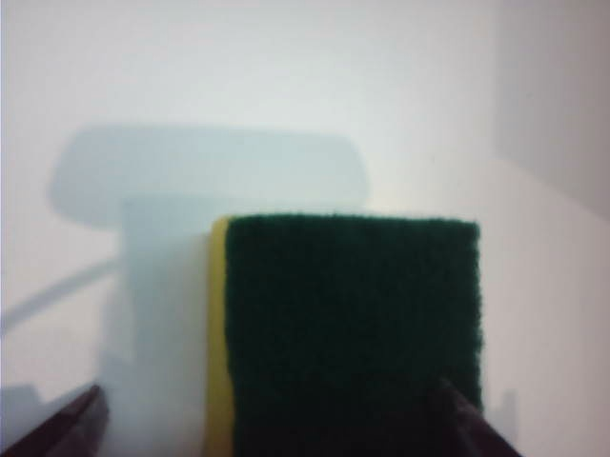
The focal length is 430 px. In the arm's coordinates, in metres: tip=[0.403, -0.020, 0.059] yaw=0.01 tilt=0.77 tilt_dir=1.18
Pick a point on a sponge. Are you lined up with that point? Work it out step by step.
Sponge: pixel (353, 325)
Where the gripper would land, going straight down: (270, 402)
Gap right in the picture ≈ 0.015 m
Gap up in the picture ≈ 0.017 m
Picture right, in the arm's axes = (cos(yaw), sin(yaw)) = (cos(0.01), sin(0.01)) = (1.000, 0.010)
Picture up, in the arm's axes = (-sin(yaw), cos(yaw)) = (-0.010, 1.000)
Move = gap right · picture right + gap up · picture up = 0.015 · (1.000, 0.010) + 0.017 · (-0.010, 1.000) = (0.015, 0.017) m
New position = tip + move = (0.403, -0.020) + (0.015, 0.017) = (0.418, -0.003) m
Length of the move = √(0.015² + 0.017²) = 0.023 m
Lined up (within 0.02 m)? 0.023 ≥ 0.02, so no
